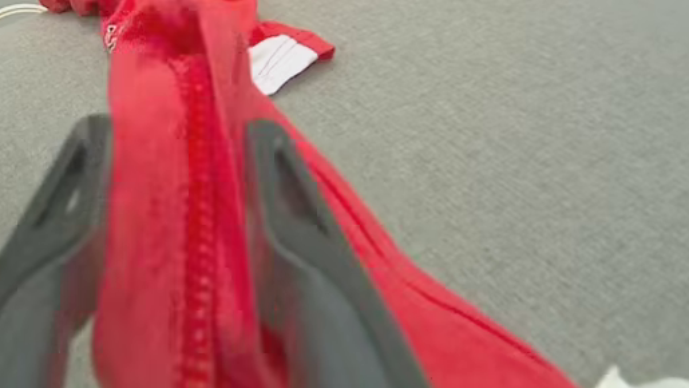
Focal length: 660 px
### Need to know if the surface at (475, 71) is further from the camera than the surface at (384, 157).
yes

### Which is further off, the surface at (668, 387) or the surface at (527, 71)?
surface at (527, 71)

### Of the surface at (380, 210) and the surface at (587, 0), which one is farther from the camera?
surface at (587, 0)

### distance from camera to the surface at (589, 70)? Answer in inches. Digits only.
13.3

### What is the distance between the surface at (587, 0) and the surface at (589, 70), measured point to point? Answer in inches. Digits only.
3.5

